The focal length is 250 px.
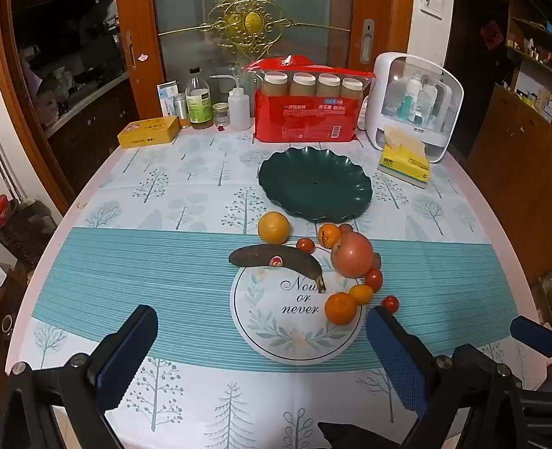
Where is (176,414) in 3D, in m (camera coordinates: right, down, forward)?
(-0.121, 0.238, 0.227)

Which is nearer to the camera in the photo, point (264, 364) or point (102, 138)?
point (264, 364)

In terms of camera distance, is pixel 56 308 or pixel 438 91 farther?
pixel 438 91

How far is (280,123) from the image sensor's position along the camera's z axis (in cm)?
60.3

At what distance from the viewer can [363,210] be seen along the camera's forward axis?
0.490m

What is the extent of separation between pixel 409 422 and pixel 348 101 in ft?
2.222

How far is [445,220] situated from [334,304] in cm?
37.8

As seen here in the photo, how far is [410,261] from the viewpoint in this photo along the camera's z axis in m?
0.406

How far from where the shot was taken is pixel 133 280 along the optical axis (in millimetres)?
355

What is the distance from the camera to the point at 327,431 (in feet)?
0.703

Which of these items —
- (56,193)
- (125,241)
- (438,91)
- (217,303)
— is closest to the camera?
(217,303)

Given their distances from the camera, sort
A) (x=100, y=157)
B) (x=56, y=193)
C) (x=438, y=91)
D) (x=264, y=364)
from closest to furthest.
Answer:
(x=264, y=364) < (x=438, y=91) < (x=56, y=193) < (x=100, y=157)

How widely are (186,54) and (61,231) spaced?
642 mm

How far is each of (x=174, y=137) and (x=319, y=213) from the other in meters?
0.508

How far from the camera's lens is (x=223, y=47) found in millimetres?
628

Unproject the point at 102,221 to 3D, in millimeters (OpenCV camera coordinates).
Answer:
(-371, -12, 441)

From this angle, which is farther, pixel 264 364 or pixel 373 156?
pixel 373 156

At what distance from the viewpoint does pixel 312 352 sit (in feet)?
0.982

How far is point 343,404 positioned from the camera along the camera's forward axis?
250mm

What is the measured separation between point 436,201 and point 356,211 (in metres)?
0.266

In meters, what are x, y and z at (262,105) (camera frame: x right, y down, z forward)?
(-0.029, -0.293, 0.563)

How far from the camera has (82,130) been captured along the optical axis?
3.810 ft

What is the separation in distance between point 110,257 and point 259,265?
28.0cm
